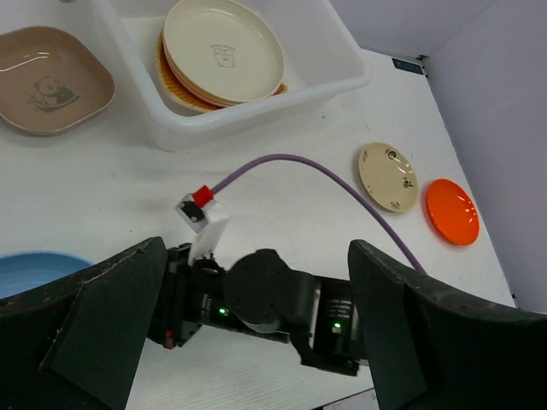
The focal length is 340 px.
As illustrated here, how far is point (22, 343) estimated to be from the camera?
0.065 m

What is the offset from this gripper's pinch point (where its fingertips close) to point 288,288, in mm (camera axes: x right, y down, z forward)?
(22, 45, 108)

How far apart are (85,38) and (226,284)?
1.513 feet

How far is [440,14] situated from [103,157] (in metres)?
0.835

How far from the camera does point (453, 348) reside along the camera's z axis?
2.55 inches

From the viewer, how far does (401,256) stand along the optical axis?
2.039 ft

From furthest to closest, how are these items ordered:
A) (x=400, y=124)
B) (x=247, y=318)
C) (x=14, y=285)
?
(x=400, y=124)
(x=14, y=285)
(x=247, y=318)

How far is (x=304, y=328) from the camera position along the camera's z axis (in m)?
0.286

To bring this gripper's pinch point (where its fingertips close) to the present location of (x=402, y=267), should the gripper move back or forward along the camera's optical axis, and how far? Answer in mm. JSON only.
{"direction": "back", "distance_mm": 44}

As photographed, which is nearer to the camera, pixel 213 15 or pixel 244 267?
pixel 244 267

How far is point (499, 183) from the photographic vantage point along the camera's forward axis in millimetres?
793

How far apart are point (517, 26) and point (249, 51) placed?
64.5 centimetres

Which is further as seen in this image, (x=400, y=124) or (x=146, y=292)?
(x=400, y=124)

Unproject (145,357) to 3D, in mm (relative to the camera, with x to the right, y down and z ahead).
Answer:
(-142, 175, 391)

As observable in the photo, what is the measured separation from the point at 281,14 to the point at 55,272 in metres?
0.591

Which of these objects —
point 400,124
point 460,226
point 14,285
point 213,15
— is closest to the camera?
point 14,285

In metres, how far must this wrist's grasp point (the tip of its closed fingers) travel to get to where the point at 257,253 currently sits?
0.124

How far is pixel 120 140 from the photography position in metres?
0.468

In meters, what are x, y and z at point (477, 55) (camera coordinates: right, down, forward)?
(0.527, -0.384, 0.832)

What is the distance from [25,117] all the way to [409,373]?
1.661 ft

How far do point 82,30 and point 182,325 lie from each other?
1.526ft

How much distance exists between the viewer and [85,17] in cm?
51.0

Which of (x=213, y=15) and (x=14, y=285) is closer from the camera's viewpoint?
(x=14, y=285)

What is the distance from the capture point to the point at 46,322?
72mm

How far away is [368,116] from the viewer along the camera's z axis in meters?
0.727

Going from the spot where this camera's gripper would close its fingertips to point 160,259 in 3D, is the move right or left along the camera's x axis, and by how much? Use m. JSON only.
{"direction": "left", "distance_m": 0.041}

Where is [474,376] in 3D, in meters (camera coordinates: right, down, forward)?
(0.038, 0.031, 0.060)
